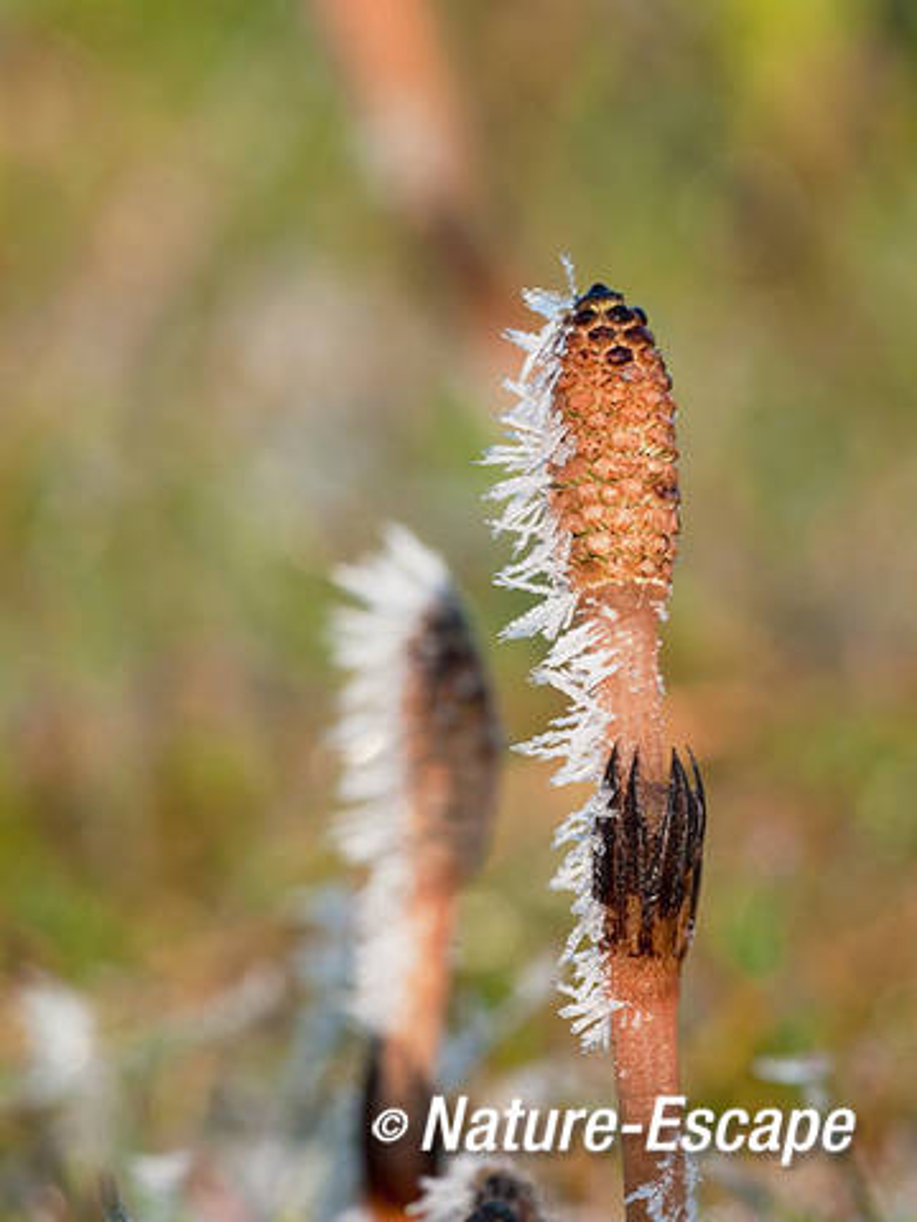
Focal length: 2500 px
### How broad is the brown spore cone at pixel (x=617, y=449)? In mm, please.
about 9 mm

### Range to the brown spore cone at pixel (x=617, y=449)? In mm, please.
about 190 mm

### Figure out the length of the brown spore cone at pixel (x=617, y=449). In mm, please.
about 23 mm

